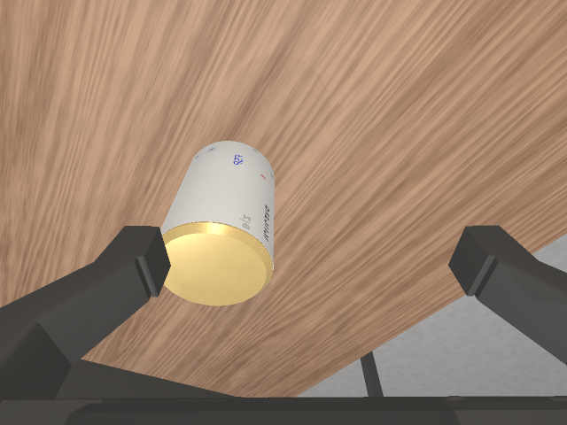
1. Not the pixel distance, the real one: how far is the can @ (x=221, y=226) from the spot at pixel (x=270, y=345)? Tell me briefly.
The distance is about 0.345 metres.
2. So how far away from us is the can @ (x=221, y=226) in this picture? Tell me briefly.
Estimated at 0.165 metres.
3. Could you estimate how far the spot at pixel (x=270, y=345) is from the camera? Tell me briefly.
I'd say 0.453 metres.
4. How far apart are the spot at pixel (x=402, y=208) and the spot at pixel (x=396, y=375) in real space, point to point? Tell me briefly.
I get 2.688 metres.
